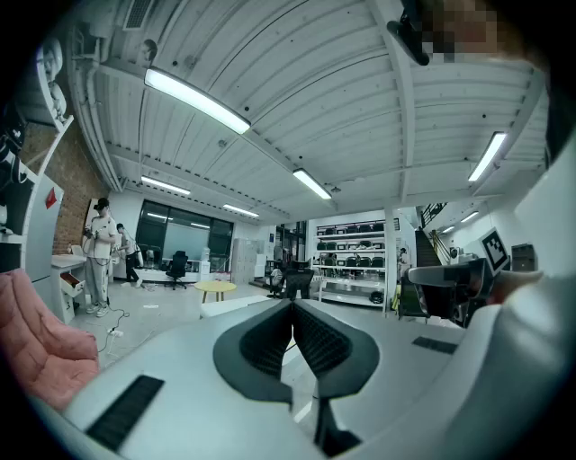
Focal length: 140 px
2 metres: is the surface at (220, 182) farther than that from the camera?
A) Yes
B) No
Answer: A) Yes
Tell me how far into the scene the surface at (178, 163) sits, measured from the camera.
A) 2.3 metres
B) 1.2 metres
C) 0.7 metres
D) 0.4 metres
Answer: A) 2.3 metres
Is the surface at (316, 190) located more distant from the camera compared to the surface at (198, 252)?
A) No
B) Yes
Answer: A) No
